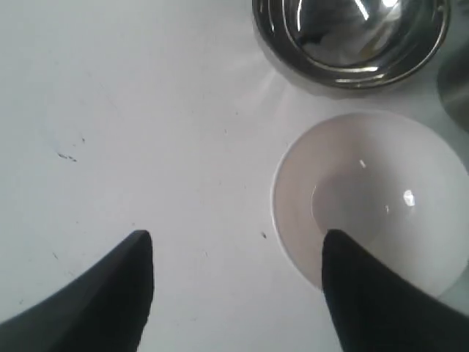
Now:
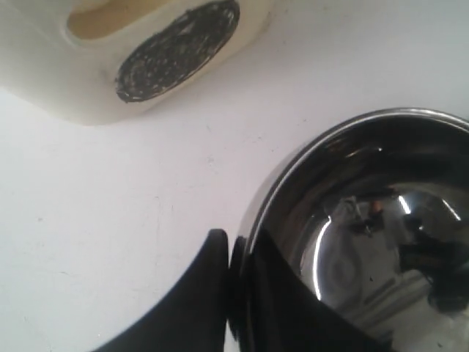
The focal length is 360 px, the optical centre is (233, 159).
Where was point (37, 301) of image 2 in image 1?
[122, 87]
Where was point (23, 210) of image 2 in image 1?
[116, 28]
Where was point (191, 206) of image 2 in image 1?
[233, 36]
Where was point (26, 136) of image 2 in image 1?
out of view
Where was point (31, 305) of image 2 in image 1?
[117, 88]
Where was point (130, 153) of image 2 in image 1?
out of view
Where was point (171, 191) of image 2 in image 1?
[220, 25]
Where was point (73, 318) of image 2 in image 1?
[146, 100]
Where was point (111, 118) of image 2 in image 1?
out of view
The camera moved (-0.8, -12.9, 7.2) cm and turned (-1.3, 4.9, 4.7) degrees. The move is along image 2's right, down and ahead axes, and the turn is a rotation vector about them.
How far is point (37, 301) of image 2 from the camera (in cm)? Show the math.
Same point in image 1: (122, 87)
Lens distortion: small
Without the rotation = (122, 87) rotated by (1.3, -4.9, -4.7) degrees = (81, 87)
Parallax in y = 87 - 301 = -214 px
Pixels from centre = 87 - 159 = -72 px
Depth = (focal length * move down - pixels from centre * move ahead) / parallax = (360 * (-12.9) - (-72) * 7.2) / (-214) = (-4644 - (-518.4)) / (-214) = -4125.6 / (-214) = 19.3 cm
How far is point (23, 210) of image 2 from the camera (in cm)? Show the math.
Same point in image 1: (116, 28)
Lens distortion: small
Without the rotation = (116, 28) rotated by (1.3, -4.9, -4.7) degrees = (68, 26)
Parallax in y = 26 - 210 = -184 px
Pixels from centre = 26 - 159 = -133 px
Depth = (focal length * move down - pixels from centre * move ahead) / parallax = (360 * (-12.9) - (-133) * 7.2) / (-184) = (-4644 - (-957.6)) / (-184) = -3686.4 / (-184) = 20.0 cm
